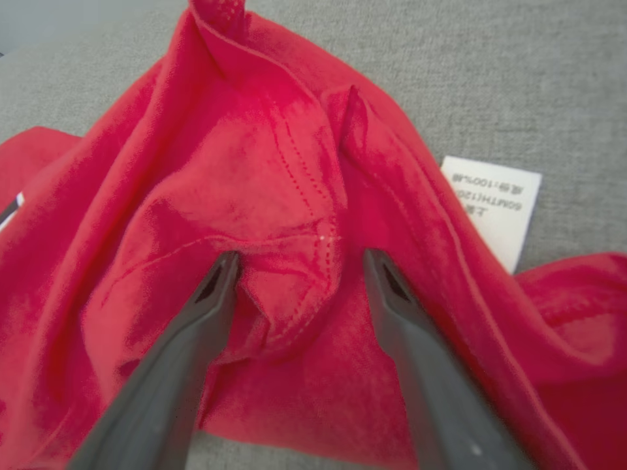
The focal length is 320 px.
Depth of point column 553, row 18 minus depth of point column 621, row 321 in cm? 4
how far point column 553, row 18 from point column 621, row 321
Use cm. 10
So how far away from us is point column 587, row 106 in this picture in cm? 10
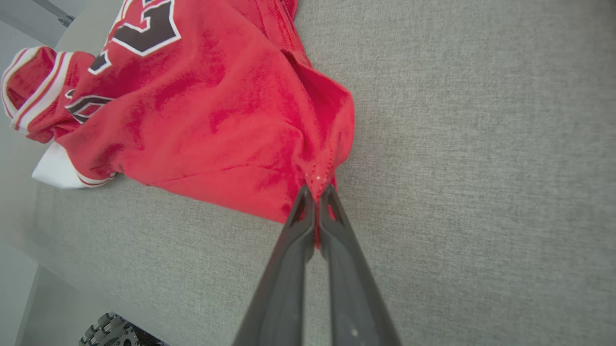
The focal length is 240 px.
Depth of point column 214, row 77 minus depth of point column 378, row 251 in cm? 3
how far point column 471, row 236 from point column 390, row 266
Use cm. 5
So how far away from us is point column 477, row 243 in this picture in cm? 12
